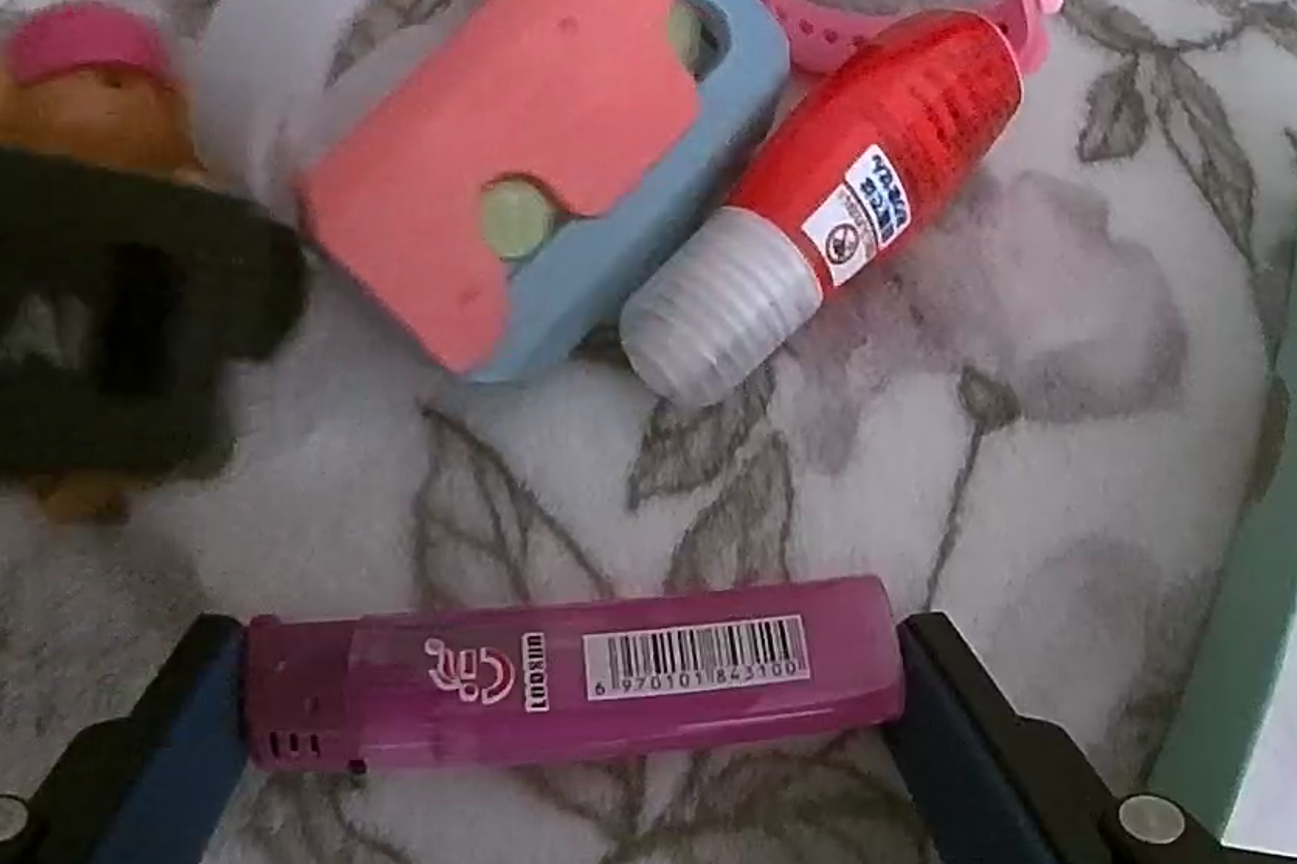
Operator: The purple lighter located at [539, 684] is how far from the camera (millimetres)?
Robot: 105 millimetres
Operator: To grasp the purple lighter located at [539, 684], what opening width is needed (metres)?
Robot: 0.018 metres
